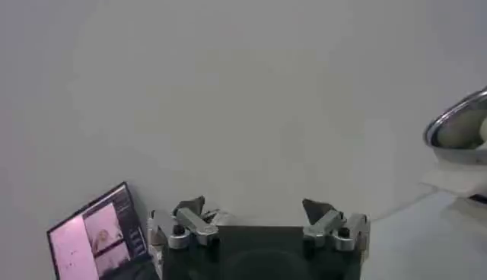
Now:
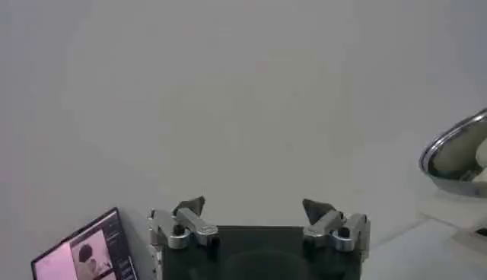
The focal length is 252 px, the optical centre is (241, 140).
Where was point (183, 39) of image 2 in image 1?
[189, 13]
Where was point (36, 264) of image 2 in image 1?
[51, 234]
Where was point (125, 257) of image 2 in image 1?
[135, 228]
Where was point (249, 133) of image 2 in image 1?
[255, 109]
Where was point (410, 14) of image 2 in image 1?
out of view
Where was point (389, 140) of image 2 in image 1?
[395, 117]
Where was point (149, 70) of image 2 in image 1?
[155, 45]
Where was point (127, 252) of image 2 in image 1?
[137, 222]
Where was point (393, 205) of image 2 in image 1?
[395, 181]
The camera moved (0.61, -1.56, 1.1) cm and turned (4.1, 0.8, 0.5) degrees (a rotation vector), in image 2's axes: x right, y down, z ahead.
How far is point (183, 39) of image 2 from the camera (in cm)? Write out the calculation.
Same point in image 1: (189, 13)
Lens distortion: small
Corrected for the turn = (189, 13) rotated by (-4.1, -0.8, -0.5) degrees = (186, 35)
Disparity in y = 35 − 39 = -4 px, too small to triangulate
Depth ≈ 67.6 cm
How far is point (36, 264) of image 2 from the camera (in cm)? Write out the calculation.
Same point in image 1: (51, 234)
Lens distortion: small
Corrected for the turn = (51, 234) rotated by (-4.1, -0.8, -0.5) degrees = (40, 258)
Disparity in y = 258 − 264 = -6 px, too small to triangulate
Depth ≈ 80.4 cm
